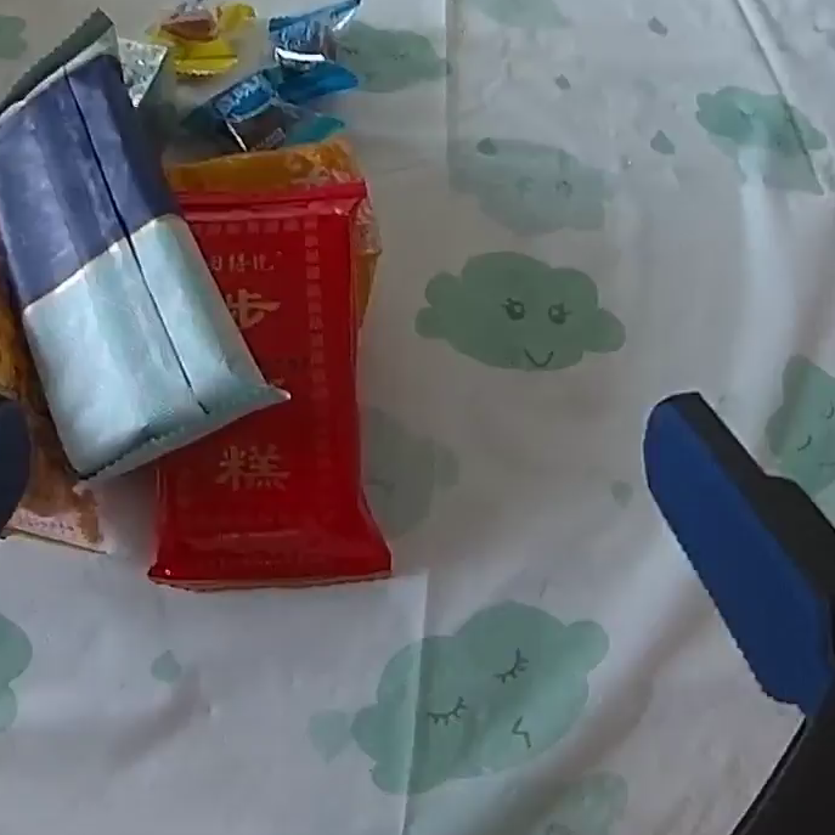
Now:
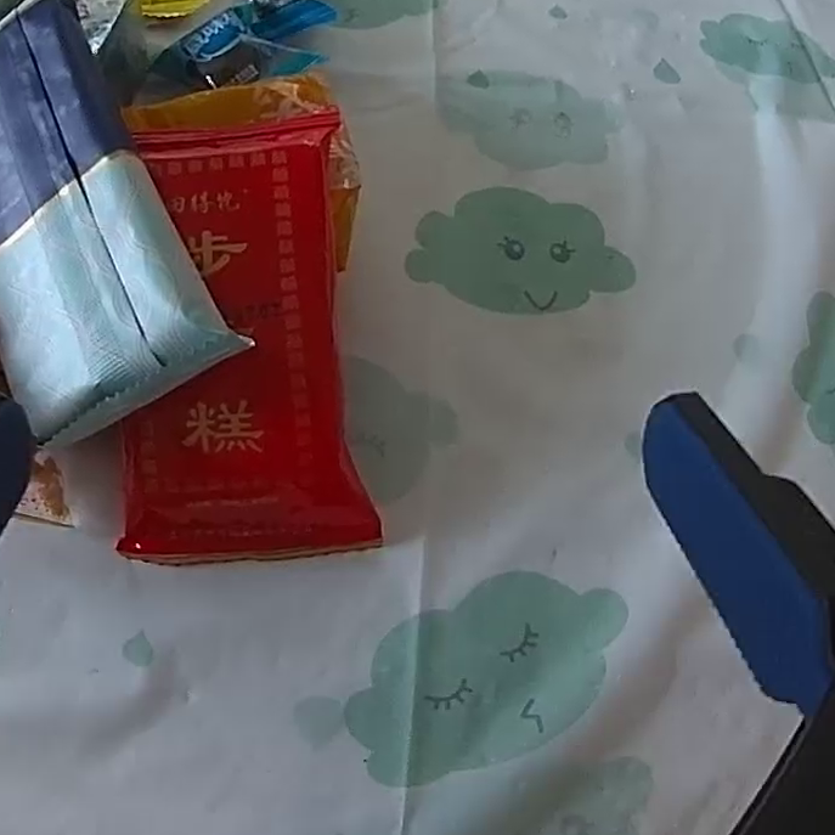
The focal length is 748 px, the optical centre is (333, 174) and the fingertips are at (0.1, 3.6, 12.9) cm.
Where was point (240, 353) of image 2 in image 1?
[276, 404]
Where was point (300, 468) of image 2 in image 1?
[321, 506]
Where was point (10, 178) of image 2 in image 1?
[58, 230]
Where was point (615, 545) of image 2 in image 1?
[599, 581]
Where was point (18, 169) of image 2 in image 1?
[67, 223]
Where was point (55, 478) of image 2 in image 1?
[91, 508]
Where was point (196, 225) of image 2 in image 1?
[233, 283]
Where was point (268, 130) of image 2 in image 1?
[299, 197]
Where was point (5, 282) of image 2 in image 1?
[53, 328]
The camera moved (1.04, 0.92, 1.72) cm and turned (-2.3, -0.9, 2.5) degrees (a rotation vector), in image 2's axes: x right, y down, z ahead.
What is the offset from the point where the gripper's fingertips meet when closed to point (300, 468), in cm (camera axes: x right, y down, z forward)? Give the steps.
Same point in image 1: (321, 506)
Lens distortion: large, but it mostly cancels out here
Without the rotation = (321, 506) rotated by (2.3, 0.9, -2.5) degrees = (346, 471)
Shift in x = 346 - 300 = 46 px
Pixels from centre = 346 - 333 = 13 px
Depth = (focal length * move right - pixels from centre * move ahead) / shift = (748 * 1.04 - 13 * 1.72) / 46 = (777.92 - 22.36) / 46 = 755.56 / 46 = 16.4 cm
Right of the camera: about -0.8 cm
Down from the camera: about 6.8 cm
From the fingertips = (right, down, depth) - fingertips = (-0.8, 6.8, 16.4) - (0.1, 3.6, 12.9) = (-0.9, 3.2, 3.5) cm
Between the fingers? no
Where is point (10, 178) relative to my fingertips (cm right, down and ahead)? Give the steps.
Same point in image 1: (58, 230)
Lens distortion: too large to triangulate
Depth: about 16.9 cm
Right of the camera: about -7.8 cm
Down from the camera: about 0.1 cm
From the fingertips = (right, down, depth) - fingertips = (-7.8, 0.1, 16.9) - (0.1, 3.6, 12.9) = (-7.9, -3.5, 4.0) cm
Between the fingers? no
